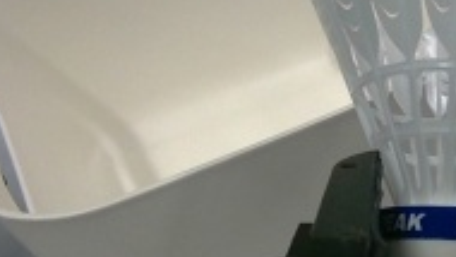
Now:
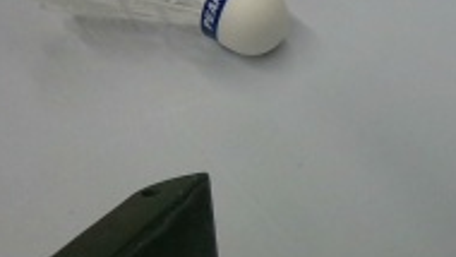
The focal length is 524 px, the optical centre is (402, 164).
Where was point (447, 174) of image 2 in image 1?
out of view
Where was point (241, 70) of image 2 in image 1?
out of view
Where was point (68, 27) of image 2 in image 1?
out of view
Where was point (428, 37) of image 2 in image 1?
out of view
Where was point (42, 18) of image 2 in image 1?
out of view
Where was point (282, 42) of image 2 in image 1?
out of view
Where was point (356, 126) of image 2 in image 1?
out of view
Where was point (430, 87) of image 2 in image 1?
out of view
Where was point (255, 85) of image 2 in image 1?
out of view
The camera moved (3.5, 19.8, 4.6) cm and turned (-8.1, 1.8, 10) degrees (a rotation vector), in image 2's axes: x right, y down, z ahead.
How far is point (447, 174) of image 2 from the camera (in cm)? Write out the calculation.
Match in image 1: out of view, so can't triangulate
Depth by eye ≈ 16.0 cm
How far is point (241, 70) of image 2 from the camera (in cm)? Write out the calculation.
Match in image 1: out of view, so can't triangulate
Depth by eye ≈ 17.9 cm
